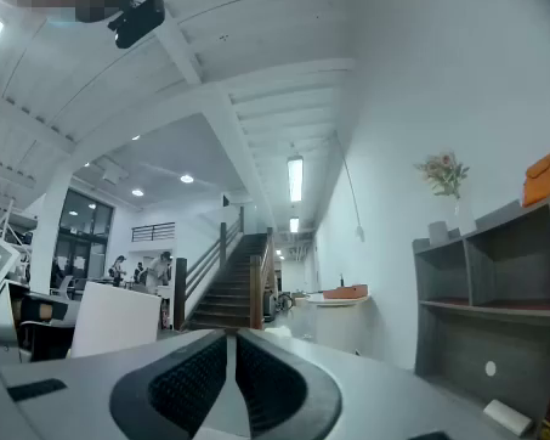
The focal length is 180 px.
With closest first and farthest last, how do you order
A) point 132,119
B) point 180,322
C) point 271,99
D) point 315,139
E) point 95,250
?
point 132,119
point 271,99
point 315,139
point 180,322
point 95,250

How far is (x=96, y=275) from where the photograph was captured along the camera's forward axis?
3.088 metres

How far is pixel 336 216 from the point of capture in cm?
291.1

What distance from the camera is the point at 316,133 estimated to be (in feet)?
7.814

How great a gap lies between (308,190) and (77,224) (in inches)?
218.48

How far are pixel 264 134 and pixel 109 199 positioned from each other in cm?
411.2

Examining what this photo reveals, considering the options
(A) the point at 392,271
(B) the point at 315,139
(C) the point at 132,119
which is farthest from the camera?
(B) the point at 315,139

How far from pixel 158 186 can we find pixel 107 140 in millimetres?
2009

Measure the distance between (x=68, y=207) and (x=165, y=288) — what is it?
10.546ft

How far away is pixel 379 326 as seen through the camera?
136.7 cm

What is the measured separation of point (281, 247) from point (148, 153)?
394.7 cm

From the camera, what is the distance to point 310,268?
15.965ft

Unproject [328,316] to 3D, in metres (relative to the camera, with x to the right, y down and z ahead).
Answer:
(0.413, 0.690, 1.241)

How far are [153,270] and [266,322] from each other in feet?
9.151

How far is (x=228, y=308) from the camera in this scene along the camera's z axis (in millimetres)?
3088

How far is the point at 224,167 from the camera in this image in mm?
3173

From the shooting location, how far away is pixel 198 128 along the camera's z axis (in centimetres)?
225.5

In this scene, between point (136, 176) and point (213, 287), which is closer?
point (136, 176)

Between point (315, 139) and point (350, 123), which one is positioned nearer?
point (350, 123)

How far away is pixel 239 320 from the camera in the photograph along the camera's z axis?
2804mm

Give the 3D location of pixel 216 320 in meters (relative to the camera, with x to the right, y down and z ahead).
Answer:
(-0.996, 1.808, 2.864)

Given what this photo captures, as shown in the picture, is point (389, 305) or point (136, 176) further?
point (136, 176)

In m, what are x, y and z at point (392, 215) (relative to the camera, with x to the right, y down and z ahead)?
(0.830, -0.042, 1.235)
